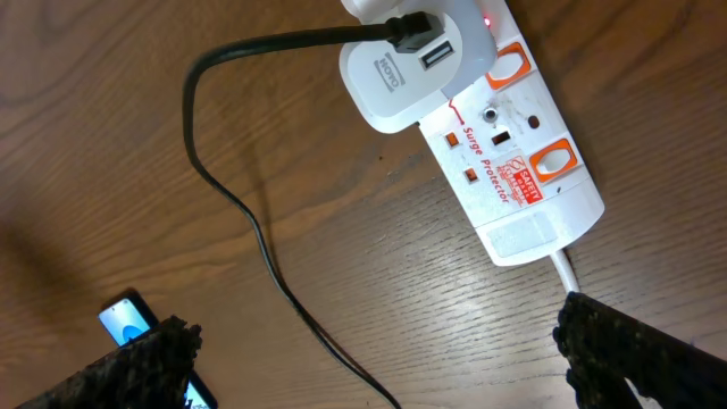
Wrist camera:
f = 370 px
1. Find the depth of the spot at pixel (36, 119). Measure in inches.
Around 13.6 inches.
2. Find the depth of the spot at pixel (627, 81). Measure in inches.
Around 7.4 inches.
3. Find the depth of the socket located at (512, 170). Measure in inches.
Around 7.7 inches.
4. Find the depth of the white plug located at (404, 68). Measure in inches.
Around 6.5 inches.
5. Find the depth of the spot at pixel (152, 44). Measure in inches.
Around 10.8 inches.
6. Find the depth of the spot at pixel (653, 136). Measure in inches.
Around 7.6 inches.
